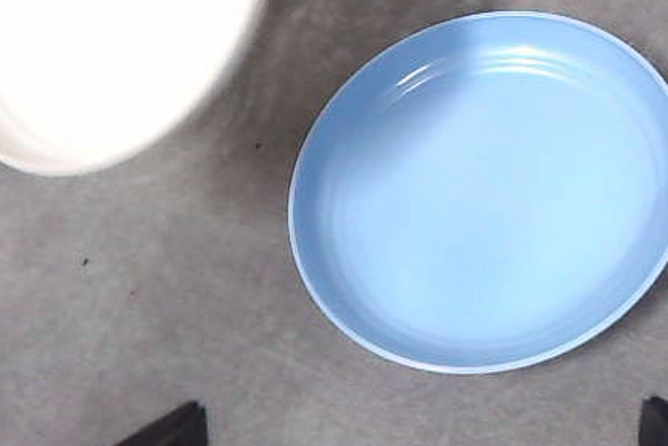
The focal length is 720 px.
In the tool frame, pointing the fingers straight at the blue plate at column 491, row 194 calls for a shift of 1.4 inches to the right and 1.4 inches down.
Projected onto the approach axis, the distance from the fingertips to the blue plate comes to 9.9 inches.
